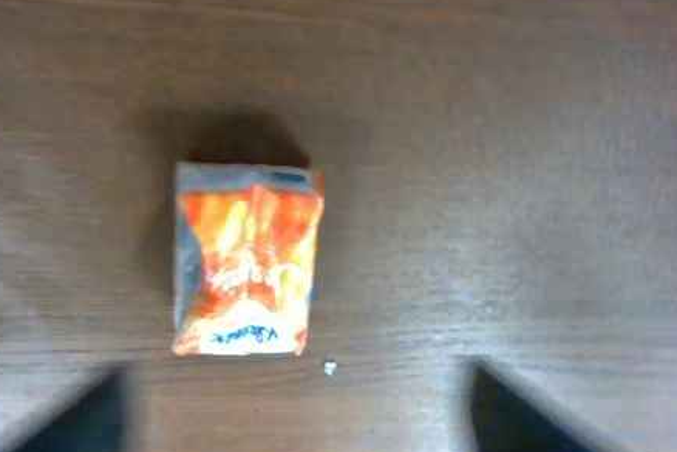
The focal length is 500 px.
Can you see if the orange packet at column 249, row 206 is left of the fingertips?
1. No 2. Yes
2
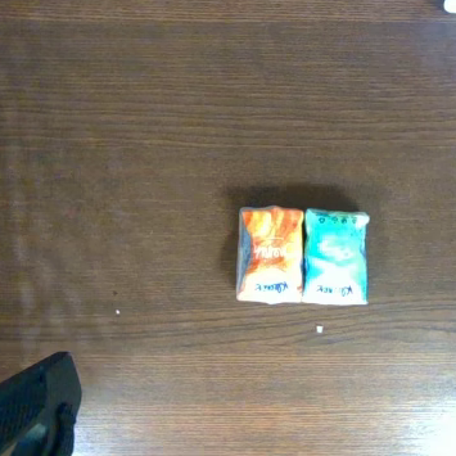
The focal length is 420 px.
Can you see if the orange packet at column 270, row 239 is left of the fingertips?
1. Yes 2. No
1
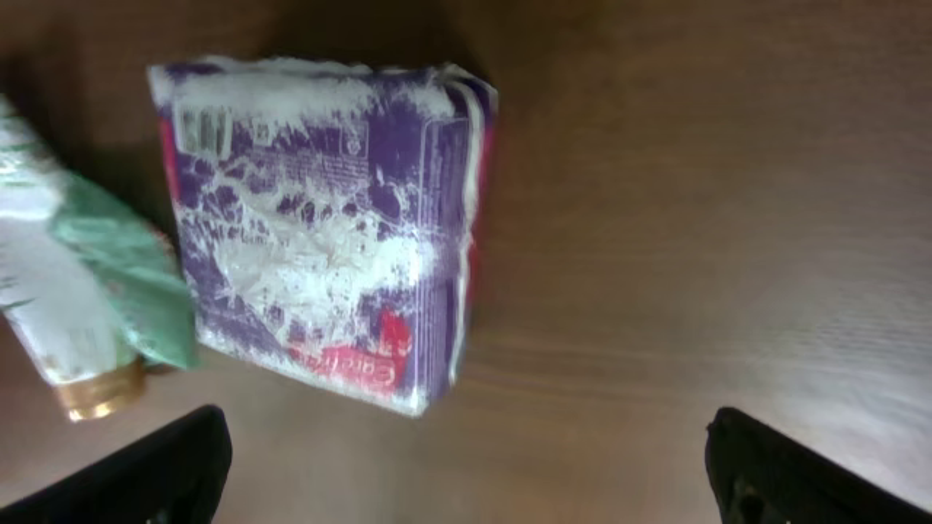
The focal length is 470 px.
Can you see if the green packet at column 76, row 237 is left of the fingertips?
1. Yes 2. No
1
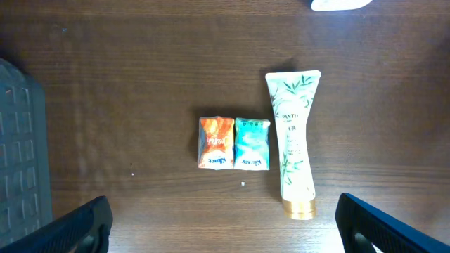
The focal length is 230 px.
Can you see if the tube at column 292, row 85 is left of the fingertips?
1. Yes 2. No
2
